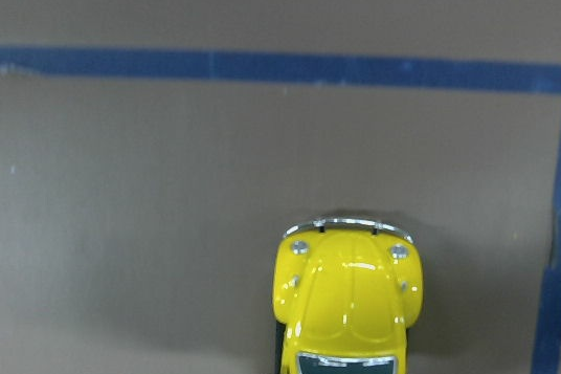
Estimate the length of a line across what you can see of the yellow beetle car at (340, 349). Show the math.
Actual size ≈ 3.6 cm
Endpoints: (282, 349), (405, 349)
Size in pixels = 405 − 282 = 123 px
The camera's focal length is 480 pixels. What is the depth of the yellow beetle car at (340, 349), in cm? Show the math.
Depth = focal length × actual size ÷ size in pixels = 480 × 3.6 ÷ 123 = 14.0 cm
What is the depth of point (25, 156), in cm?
16.7
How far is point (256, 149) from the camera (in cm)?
16.6
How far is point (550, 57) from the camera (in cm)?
15.9
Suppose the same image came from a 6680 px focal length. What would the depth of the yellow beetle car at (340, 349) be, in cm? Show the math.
Depth = focal length × actual size ÷ size in pixels = 6680 × 3.6 ÷ 123 = 195.5 cm
